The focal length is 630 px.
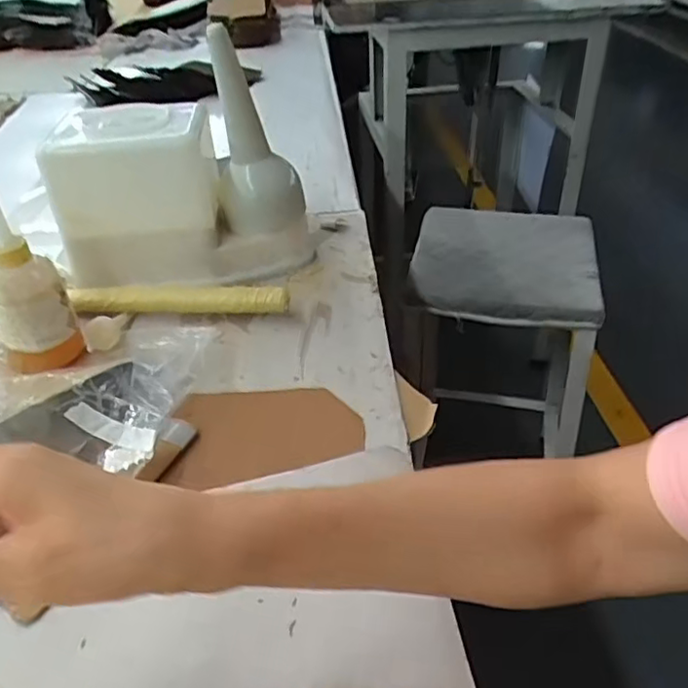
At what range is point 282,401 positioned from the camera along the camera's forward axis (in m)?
0.527

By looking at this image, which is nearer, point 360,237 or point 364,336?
point 364,336

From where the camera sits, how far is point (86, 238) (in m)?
0.639

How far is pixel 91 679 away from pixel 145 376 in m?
0.226

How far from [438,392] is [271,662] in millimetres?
1122

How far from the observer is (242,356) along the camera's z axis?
0.581m

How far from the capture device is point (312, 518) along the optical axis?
0.276 meters

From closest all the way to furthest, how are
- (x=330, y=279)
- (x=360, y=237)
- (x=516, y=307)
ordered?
(x=330, y=279) → (x=360, y=237) → (x=516, y=307)

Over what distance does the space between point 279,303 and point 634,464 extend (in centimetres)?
36.4

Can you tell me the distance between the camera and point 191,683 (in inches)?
13.95

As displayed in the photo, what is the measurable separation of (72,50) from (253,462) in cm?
182.2

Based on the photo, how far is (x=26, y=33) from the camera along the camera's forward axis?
5.911ft

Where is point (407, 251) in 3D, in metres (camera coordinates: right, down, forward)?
(0.210, -0.303, 2.069)

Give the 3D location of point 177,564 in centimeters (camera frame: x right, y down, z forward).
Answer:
(-6.5, 8.7, 24.8)

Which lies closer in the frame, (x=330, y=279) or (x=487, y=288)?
(x=330, y=279)

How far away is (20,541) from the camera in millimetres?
229

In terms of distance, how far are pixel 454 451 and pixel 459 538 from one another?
4.056 ft

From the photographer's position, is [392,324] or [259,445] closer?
[259,445]

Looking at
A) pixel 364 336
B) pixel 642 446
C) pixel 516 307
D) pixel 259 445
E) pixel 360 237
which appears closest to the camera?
pixel 642 446

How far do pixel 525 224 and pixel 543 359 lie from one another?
1.816ft

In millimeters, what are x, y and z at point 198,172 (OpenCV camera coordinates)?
(-146, -171, 631)

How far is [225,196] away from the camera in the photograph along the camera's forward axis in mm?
659

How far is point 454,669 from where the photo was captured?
34.2 cm
